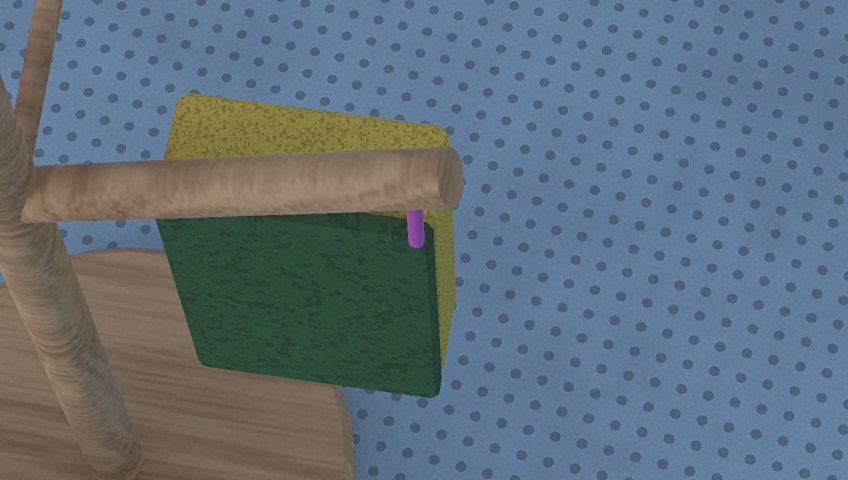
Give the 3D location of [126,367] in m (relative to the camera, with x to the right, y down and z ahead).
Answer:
(-0.090, 0.039, 0.729)

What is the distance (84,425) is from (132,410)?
0.058m

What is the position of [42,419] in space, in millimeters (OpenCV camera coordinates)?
(-115, 54, 722)

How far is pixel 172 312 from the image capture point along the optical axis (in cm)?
73.6

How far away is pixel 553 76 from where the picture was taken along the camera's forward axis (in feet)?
2.569

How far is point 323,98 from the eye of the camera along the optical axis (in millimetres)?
781

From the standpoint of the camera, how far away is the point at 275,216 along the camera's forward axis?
1.754 feet

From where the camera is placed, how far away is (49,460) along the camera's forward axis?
71.7cm

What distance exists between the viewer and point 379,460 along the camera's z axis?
0.730 metres

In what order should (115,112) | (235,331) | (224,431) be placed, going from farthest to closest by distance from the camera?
(115,112)
(224,431)
(235,331)

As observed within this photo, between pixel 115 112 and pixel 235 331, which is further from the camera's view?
pixel 115 112

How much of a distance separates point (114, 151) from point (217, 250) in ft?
0.755

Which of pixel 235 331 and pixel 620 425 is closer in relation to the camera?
pixel 235 331

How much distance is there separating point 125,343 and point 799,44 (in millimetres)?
241

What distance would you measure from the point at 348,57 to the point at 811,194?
0.157 meters

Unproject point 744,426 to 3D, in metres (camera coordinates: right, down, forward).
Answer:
(0.098, 0.057, 0.732)

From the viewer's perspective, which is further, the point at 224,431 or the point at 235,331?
the point at 224,431

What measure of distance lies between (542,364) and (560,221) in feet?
0.161

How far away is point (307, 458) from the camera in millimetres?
715

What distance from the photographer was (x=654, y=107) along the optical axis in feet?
2.551

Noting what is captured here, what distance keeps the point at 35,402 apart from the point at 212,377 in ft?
0.176

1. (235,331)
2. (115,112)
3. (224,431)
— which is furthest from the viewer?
(115,112)

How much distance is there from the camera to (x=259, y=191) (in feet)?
1.683
